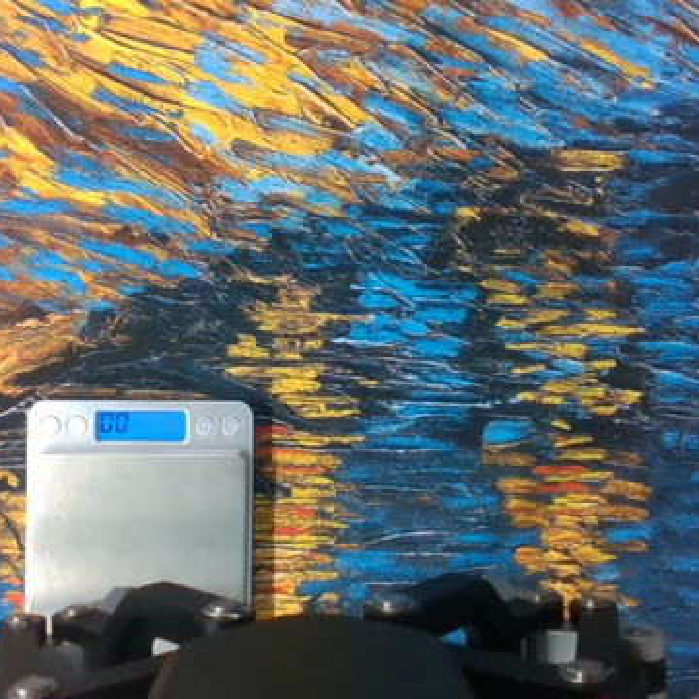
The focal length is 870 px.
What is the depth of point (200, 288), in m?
0.423
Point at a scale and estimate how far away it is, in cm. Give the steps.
Pixel: (138, 505)
Edge pixels: (28, 507), (251, 507)
Size in the image = 251 − 28 = 223 px
Actual size ≈ 10.3 cm
Depth = focal length × actual size / size in the image = 870 × 10.3 / 223 = 40.2 cm
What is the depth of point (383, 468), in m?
0.425
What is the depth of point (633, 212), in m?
0.427
